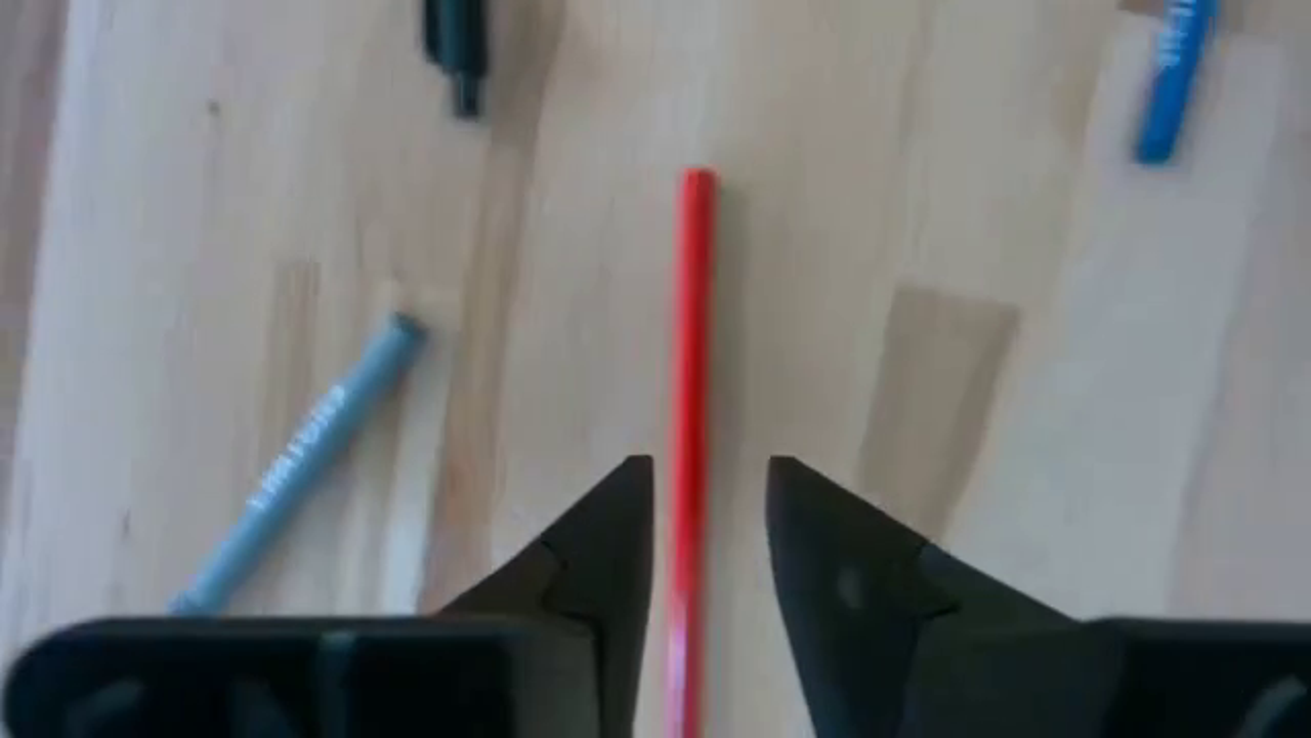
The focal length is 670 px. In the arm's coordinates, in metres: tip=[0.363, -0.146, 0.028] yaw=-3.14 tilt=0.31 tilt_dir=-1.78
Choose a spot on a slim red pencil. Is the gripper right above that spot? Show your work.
Slim red pencil: at (691, 392)
Spot straight below the gripper: (694, 452)
Error right in the image ~ -0.001 m
Error up in the image ~ 0.013 m
Image right, in the arm's axes = (cos(yaw), sin(yaw)) = (cos(-3.14), sin(-3.14)) = (-1.000, -0.002)
Image up, in the arm's axes = (-sin(yaw), cos(yaw)) = (0.002, -1.000)
Move = error right * image right + error up * image up = -0.001 * (-1.000, -0.002) + 0.013 * (0.002, -1.000) = (0.001, -0.013) m
Goal = tip + move = (0.363, -0.146) + (0.001, -0.013) = (0.364, -0.159) m
Length of the move = sqrt(0.001**2 + (-0.013)**2) = 0.013 m
Lined up (within 0.02 m)? 0.013 < 0.02, so yes
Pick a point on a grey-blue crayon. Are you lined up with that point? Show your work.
Grey-blue crayon: at (304, 462)
Spot straight below the gripper: (694, 452)
Error right in the image ~ -0.082 m
Error up in the image ~ -0.001 m
Image right, in the arm's axes = (cos(yaw), sin(yaw)) = (cos(-3.14), sin(-3.14)) = (-1.000, -0.002)
Image up, in the arm's axes = (-sin(yaw), cos(yaw)) = (0.002, -1.000)
Move = error right * image right + error up * image up = -0.082 * (-1.000, -0.002) + (-0.001) * (0.002, -1.000) = (0.082, 0.001) m
Goal = tip + move = (0.363, -0.146) + (0.082, 0.001) = (0.445, -0.145) m
Length of the move = sqrt(0.082**2 + 0.001**2) = 0.082 m
Lined up (within 0.02 m)? 0.082 >= 0.02, so no
